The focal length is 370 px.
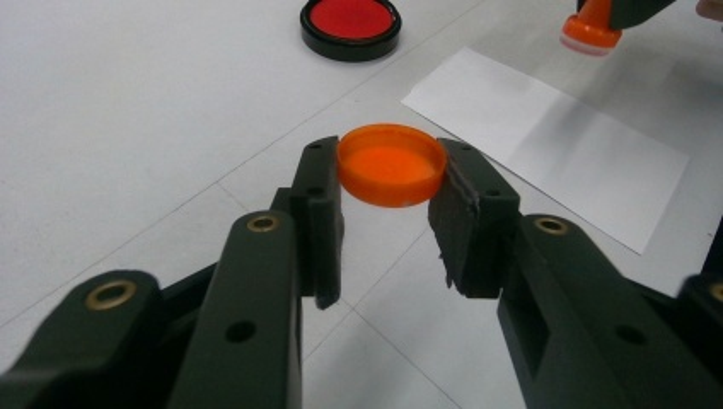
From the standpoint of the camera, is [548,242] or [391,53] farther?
[391,53]

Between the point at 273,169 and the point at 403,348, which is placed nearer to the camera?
the point at 403,348

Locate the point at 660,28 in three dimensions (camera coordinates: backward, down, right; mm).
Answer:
(-296, -143, 241)

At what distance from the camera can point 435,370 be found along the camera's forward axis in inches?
5.60

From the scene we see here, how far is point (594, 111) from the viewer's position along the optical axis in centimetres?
23.3

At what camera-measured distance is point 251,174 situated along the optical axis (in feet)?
0.615

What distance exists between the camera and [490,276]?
3.50 inches

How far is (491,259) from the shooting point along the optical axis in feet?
0.285

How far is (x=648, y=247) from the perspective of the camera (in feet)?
0.591

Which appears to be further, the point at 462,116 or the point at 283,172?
the point at 462,116

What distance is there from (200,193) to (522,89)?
205mm

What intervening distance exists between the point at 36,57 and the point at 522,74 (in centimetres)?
30.7

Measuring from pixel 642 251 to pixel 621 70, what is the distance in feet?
0.497

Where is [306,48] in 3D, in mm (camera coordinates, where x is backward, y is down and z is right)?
(-247, -105, -37)

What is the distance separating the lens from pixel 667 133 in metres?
0.227

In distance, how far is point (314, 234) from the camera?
0.267ft

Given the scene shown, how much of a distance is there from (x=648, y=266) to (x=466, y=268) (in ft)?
0.465
